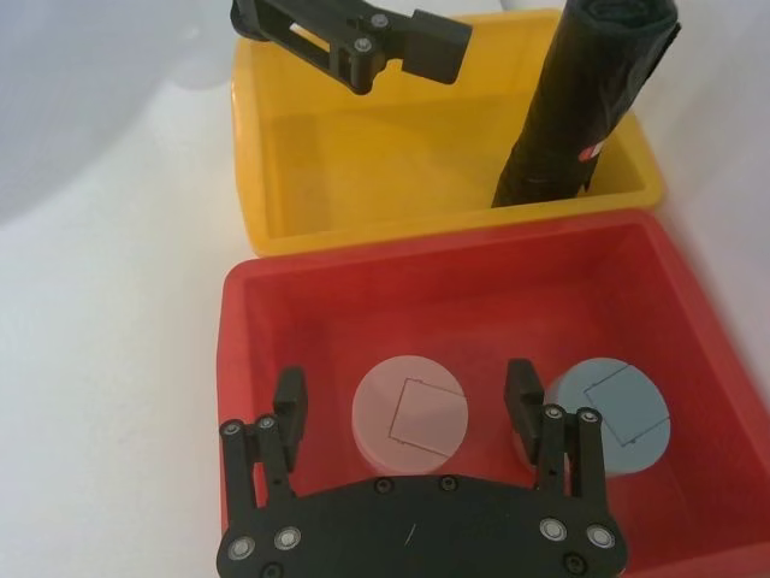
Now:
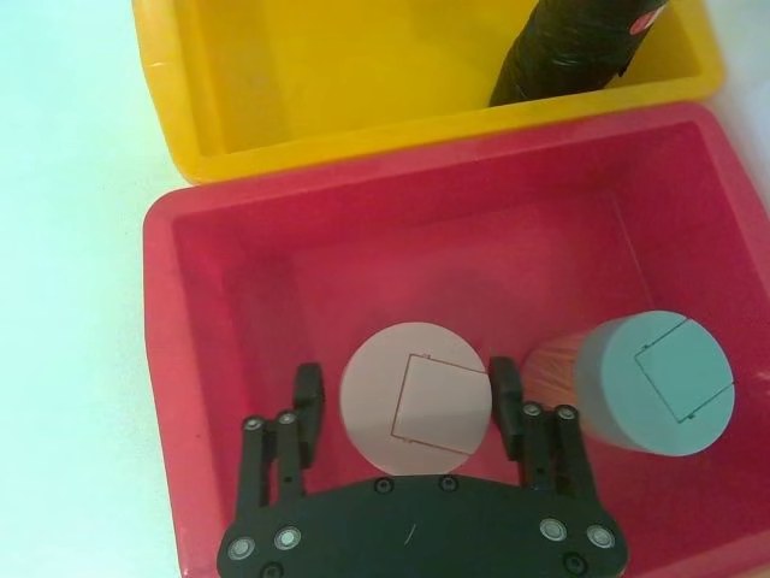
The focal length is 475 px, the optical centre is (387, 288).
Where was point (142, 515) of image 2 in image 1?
[187, 526]
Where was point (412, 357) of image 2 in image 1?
[409, 381]
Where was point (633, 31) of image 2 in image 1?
[582, 158]
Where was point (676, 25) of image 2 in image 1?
[623, 155]
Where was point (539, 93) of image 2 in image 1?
[522, 202]
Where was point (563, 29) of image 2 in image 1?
[533, 158]
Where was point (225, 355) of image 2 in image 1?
[270, 391]
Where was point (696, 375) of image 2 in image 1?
[636, 409]
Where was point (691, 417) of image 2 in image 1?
[632, 442]
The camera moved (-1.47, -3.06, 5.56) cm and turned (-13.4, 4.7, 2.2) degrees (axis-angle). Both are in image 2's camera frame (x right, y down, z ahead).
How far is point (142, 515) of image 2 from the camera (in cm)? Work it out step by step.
Same point in image 1: (187, 526)
Lens distortion: small
Without the rotation = (187, 526) rotated by (13.4, -4.7, -2.2) degrees = (166, 413)
Disparity in y = 413 - 515 = -102 px
Pixels from centre = 413 - 288 = 125 px
Depth = (focal length * move down - pixels from centre * move ahead) / disparity = (475 * (-3.06) - 125 * 5.56) / (-102) = (-1453.5 - 695) / (-102) = -2148.5 / (-102) = 21.1 cm
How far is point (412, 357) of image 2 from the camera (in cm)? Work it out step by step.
Same point in image 1: (409, 381)
Lens distortion: small
Without the rotation = (409, 381) rotated by (13.4, -4.7, -2.2) degrees = (371, 269)
Disparity in y = 269 - 357 = -88 px
Pixels from centre = 269 - 288 = -19 px
Depth = (focal length * move down - pixels from centre * move ahead) / disparity = (475 * (-3.06) - (-19) * 5.56) / (-88) = (-1453.5 - (-105.64)) / (-88) = -1347.86 / (-88) = 15.3 cm
